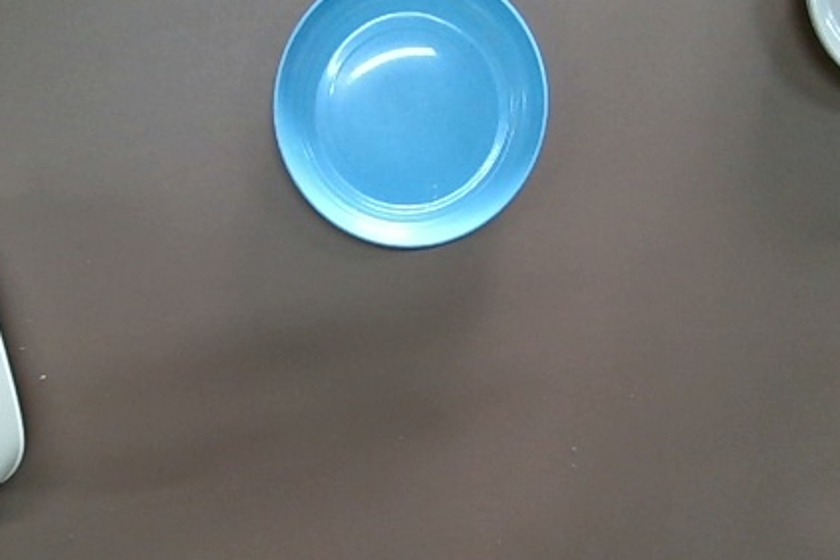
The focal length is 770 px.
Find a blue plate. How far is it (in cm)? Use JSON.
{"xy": [410, 106], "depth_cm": 57.0}
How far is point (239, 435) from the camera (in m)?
0.633
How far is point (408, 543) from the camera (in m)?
0.668
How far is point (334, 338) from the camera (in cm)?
61.7
